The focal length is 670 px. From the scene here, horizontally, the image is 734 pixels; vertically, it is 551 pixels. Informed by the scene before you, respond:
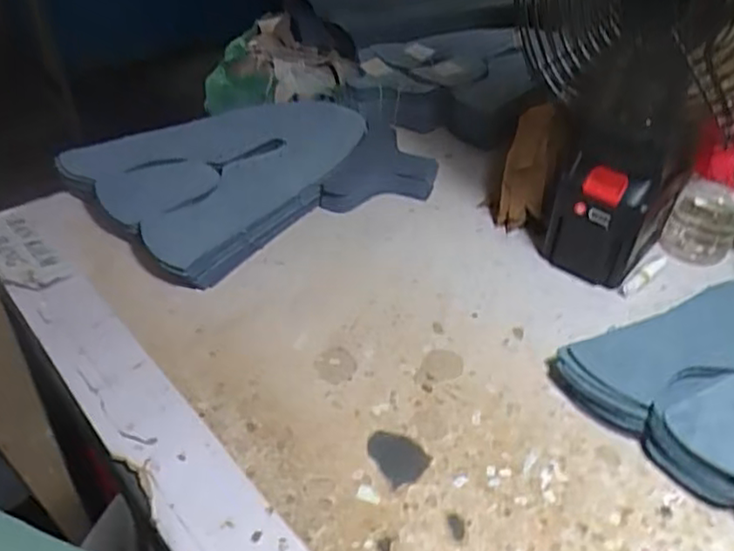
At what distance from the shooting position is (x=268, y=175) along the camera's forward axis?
0.659 m

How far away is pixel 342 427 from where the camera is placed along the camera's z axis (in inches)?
18.01

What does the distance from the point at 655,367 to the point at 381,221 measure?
0.926 feet

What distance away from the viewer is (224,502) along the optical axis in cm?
40.8

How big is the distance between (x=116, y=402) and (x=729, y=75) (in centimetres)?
47.7

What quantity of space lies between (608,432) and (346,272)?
0.825 feet

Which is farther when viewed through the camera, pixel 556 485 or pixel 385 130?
pixel 385 130

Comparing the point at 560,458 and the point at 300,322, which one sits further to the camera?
the point at 300,322

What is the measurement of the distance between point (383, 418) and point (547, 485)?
0.376ft

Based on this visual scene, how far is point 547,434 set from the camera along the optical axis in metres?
0.461

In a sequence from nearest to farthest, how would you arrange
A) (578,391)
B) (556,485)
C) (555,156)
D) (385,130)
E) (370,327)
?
(556,485), (578,391), (370,327), (555,156), (385,130)

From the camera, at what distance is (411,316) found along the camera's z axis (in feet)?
1.782

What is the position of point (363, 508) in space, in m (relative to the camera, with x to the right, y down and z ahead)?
(-0.002, 0.143, 0.412)

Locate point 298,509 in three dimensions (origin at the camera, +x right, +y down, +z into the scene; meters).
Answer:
(-0.042, 0.142, 0.409)

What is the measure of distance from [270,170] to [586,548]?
440 mm

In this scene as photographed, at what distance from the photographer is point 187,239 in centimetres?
56.5

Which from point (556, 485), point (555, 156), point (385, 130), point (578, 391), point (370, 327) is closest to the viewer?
point (556, 485)

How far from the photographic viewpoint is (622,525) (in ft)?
1.349

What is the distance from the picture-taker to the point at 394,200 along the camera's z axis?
0.670 m

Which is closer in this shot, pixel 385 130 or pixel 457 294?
pixel 457 294

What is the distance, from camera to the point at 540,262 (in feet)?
1.996

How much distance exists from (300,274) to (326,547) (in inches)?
10.19

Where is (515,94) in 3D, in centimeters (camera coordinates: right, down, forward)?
(16.4, -20.0, 74.2)
